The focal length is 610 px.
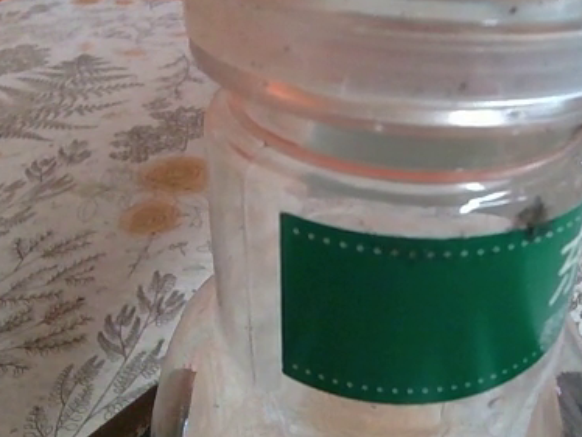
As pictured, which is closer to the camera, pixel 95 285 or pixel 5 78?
pixel 95 285

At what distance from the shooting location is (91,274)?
10.20 inches

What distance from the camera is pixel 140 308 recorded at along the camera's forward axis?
24.1 cm

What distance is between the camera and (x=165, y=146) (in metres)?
0.356

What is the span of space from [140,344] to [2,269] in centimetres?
7.8

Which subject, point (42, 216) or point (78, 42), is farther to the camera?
point (78, 42)

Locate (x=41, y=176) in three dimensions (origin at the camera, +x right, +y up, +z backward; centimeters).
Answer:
(-12.8, 2.2, -33.0)

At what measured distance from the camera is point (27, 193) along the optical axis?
31.5 cm

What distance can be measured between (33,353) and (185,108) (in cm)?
21.7

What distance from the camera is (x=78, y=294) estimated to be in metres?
0.249

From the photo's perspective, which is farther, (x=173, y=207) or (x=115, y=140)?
(x=115, y=140)

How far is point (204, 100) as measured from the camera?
414mm

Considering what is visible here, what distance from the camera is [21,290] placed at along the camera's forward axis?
0.252 metres

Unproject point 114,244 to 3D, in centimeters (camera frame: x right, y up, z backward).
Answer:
(-7.6, -1.1, -27.7)

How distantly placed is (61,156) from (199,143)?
74 mm

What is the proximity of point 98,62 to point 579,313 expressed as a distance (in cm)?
39.1

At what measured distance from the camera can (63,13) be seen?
59.7cm
